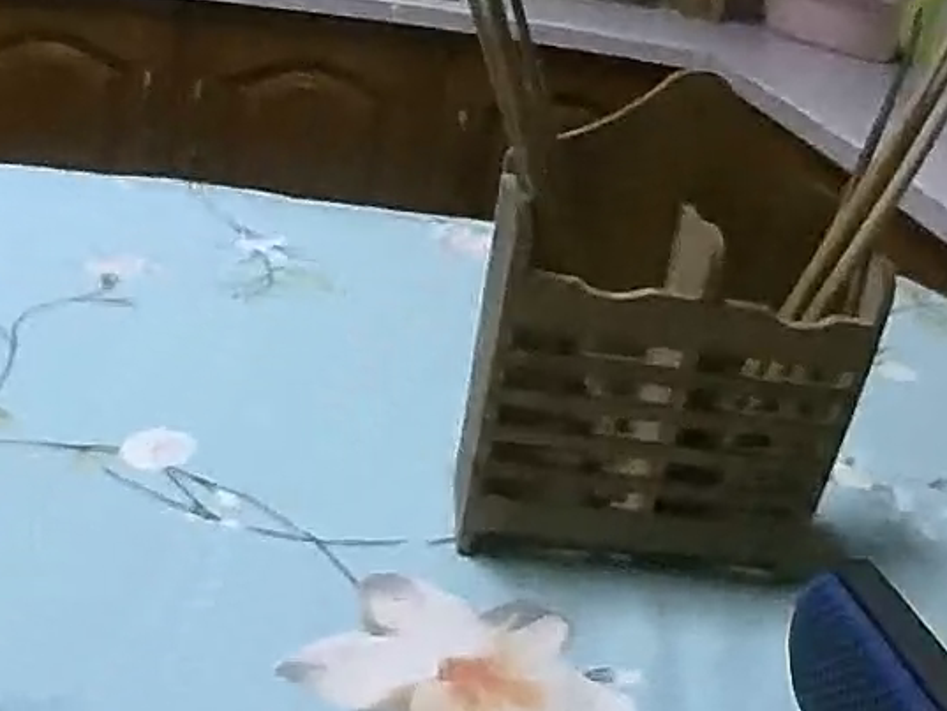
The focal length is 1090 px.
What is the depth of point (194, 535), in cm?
39.2
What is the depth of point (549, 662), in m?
0.348
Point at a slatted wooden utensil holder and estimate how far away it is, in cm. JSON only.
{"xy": [635, 420], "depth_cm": 38.2}
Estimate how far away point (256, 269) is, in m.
0.632
